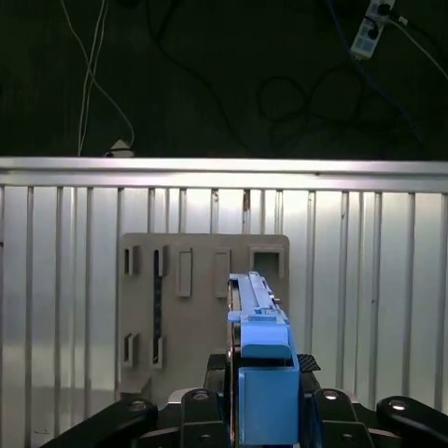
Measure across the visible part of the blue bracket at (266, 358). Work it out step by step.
Actual size ~ 2.0 cm
Edges: (241, 361), (296, 356)
Size in pixels = sqrt((296 - 241)**2 + (361 - 356)**2) = 55 px
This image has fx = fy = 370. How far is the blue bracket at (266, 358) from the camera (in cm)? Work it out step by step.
Depth = focal length * actual size / size in pixels = 370 * 2.0 / 55 = 13.5 cm
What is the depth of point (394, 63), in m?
1.260
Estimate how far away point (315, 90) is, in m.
1.280
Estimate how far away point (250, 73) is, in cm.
129.4
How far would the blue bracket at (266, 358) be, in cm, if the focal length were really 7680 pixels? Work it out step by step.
Depth = focal length * actual size / size in pixels = 7680 * 2.0 / 55 = 279.3 cm
